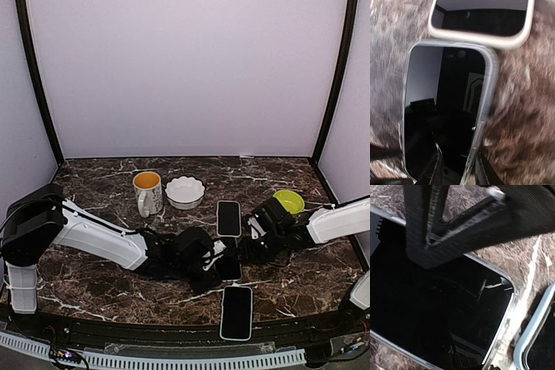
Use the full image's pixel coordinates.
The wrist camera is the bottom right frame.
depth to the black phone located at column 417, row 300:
3.8 in
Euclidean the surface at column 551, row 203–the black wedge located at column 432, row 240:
2.3 in
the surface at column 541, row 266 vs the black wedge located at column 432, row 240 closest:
the black wedge located at column 432, row 240
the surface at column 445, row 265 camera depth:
4.2 in
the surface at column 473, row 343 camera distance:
3.8 in
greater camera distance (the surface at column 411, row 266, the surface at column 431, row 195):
the surface at column 411, row 266
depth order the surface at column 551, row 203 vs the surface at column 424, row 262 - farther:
the surface at column 424, row 262
